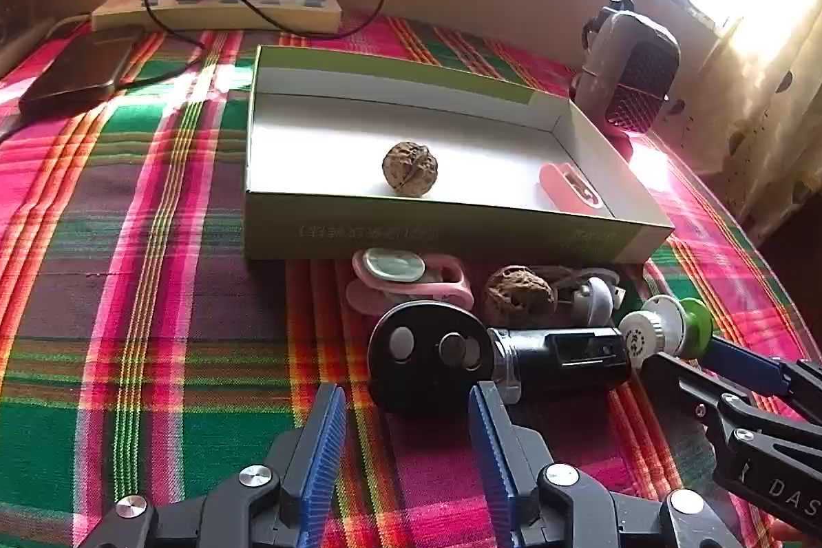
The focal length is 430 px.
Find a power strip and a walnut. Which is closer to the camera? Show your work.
Power strip: pixel (308, 12), depth ≈ 33.6 cm
Walnut: pixel (407, 164), depth ≈ 19.6 cm
Depths: 19.6 < 33.6
Closer to the camera: walnut
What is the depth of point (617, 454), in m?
0.151
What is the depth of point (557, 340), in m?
0.149
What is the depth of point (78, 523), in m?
0.083
